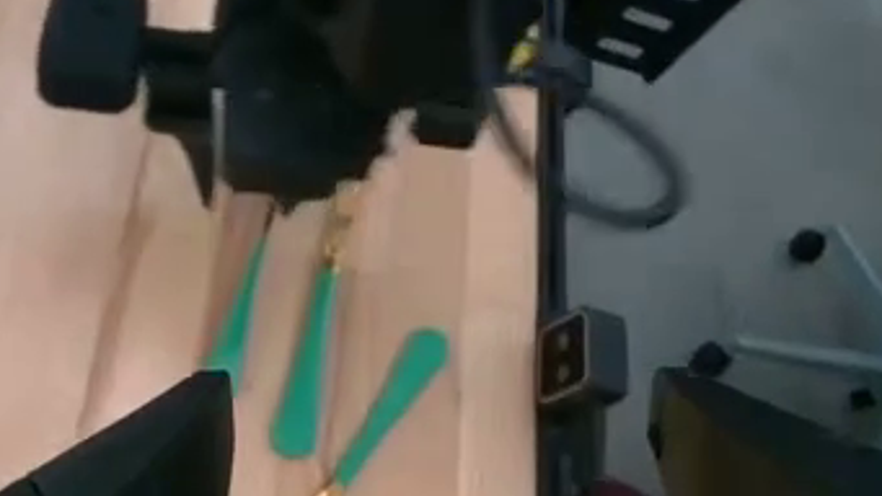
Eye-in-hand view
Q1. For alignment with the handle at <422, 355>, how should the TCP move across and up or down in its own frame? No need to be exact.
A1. It's 20 millimetres to the right and 140 millimetres down in the gripper's frame.

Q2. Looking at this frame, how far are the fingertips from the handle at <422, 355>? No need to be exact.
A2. The handle at <422, 355> is 342 millimetres away.

